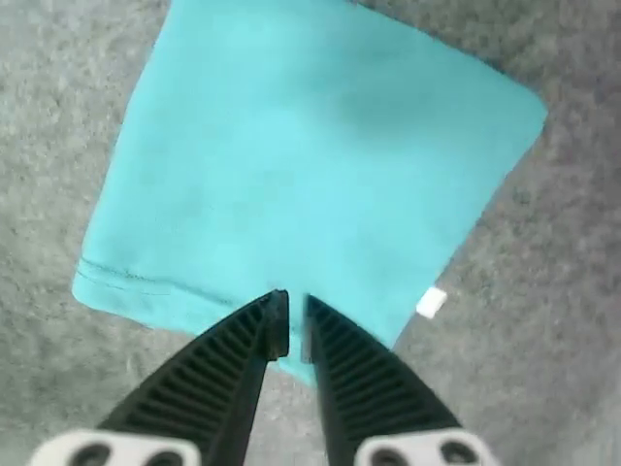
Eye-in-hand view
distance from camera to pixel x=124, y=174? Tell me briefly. Looking through the camera, pixel x=124, y=174 is about 21.2 cm away.
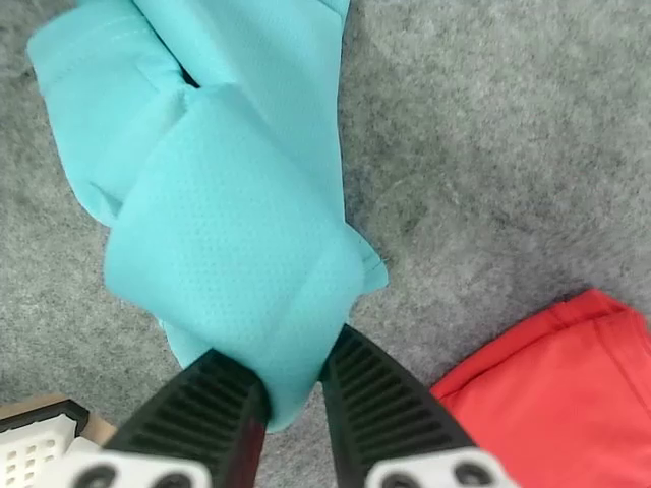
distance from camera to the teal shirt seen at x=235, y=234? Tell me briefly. Looking through the camera, the teal shirt seen at x=235, y=234 is about 10.8 cm away.
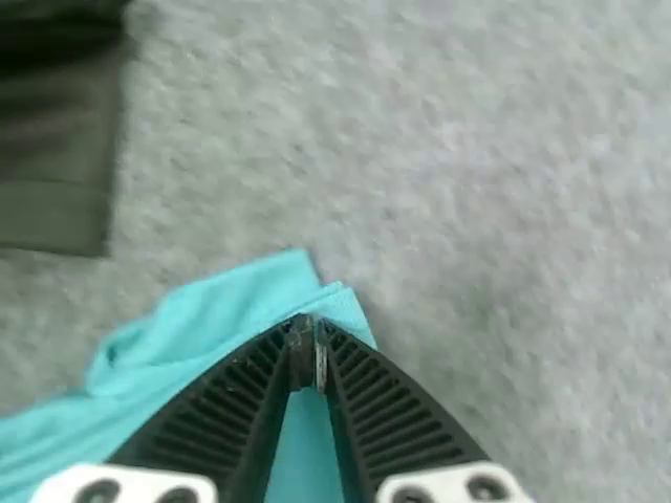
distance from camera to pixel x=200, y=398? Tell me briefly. Looking through the camera, pixel x=200, y=398 is about 9.4 cm away.
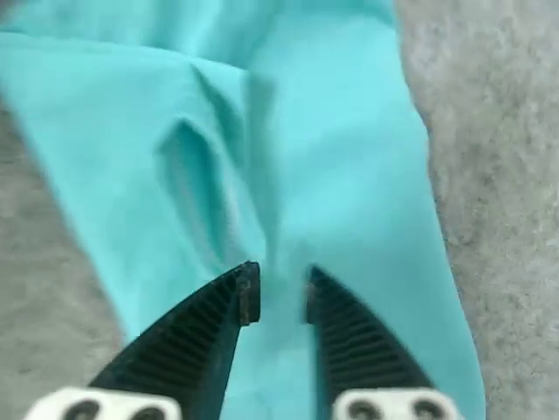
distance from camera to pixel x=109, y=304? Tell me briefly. Looking through the camera, pixel x=109, y=304 is about 16.4 cm away.
